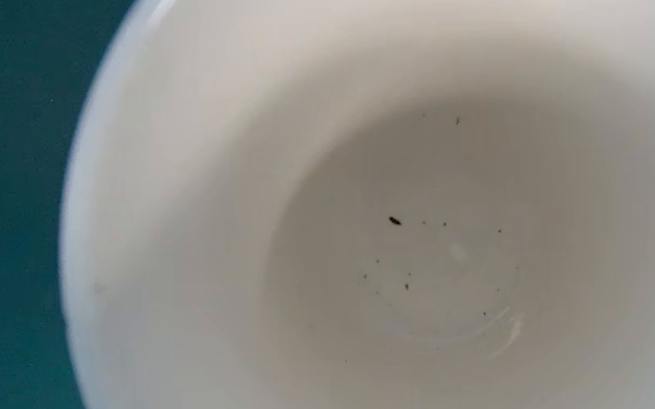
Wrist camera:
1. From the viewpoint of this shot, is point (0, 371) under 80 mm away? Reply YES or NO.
NO.
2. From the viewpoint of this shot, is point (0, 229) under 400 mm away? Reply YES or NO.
YES.
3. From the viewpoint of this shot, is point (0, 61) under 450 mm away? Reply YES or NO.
YES.
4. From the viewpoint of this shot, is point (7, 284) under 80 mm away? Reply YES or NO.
NO.
